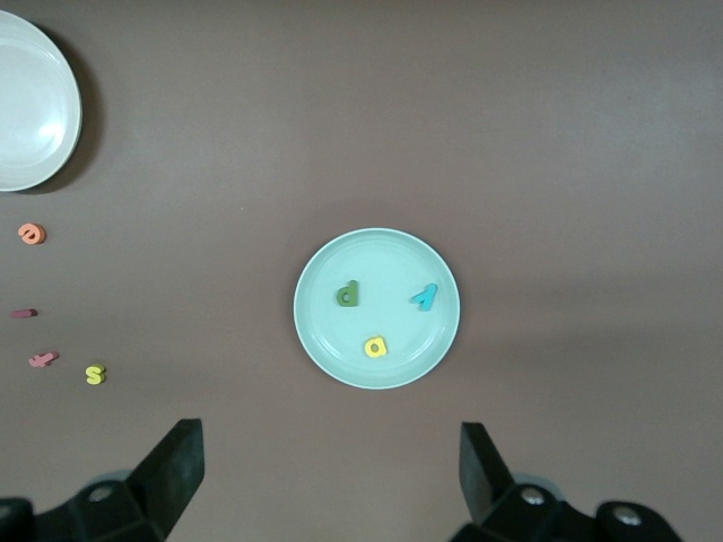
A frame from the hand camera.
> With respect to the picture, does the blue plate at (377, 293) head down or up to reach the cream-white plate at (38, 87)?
Up.
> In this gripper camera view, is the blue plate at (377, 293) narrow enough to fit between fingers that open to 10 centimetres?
No.
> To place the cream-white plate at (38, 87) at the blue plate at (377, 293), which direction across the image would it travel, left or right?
Right.
